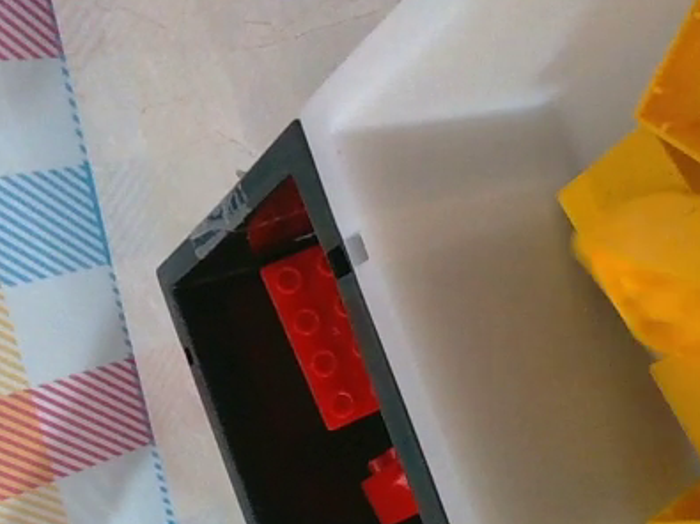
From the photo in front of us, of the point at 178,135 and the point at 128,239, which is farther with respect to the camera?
the point at 128,239

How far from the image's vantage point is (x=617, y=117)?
0.166 meters

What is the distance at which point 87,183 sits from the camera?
0.601 metres

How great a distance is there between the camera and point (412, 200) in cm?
15.9

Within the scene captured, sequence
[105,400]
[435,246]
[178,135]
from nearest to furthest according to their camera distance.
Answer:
[435,246]
[178,135]
[105,400]

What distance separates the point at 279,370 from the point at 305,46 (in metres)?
0.130

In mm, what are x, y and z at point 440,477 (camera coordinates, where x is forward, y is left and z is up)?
(151, -20, -48)

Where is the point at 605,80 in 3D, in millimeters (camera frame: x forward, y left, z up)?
(164, -60, 42)

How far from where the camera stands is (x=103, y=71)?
473 mm

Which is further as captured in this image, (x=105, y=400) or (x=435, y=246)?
(x=105, y=400)

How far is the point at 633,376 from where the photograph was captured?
17.6 cm

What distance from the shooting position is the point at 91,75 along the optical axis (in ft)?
1.622

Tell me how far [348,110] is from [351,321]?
4.8cm

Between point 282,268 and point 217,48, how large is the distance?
0.491 feet

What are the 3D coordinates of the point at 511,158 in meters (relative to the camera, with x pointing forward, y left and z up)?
(0.171, -0.039, 0.025)

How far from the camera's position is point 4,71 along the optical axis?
567mm

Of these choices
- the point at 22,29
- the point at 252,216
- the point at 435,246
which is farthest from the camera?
the point at 22,29

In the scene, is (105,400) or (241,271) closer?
(241,271)

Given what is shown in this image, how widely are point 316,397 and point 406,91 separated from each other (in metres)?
0.134

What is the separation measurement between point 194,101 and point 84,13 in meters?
0.157

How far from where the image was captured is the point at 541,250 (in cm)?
17.3

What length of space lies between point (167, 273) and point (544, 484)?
149 millimetres

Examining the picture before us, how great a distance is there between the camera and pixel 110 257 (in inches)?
22.11
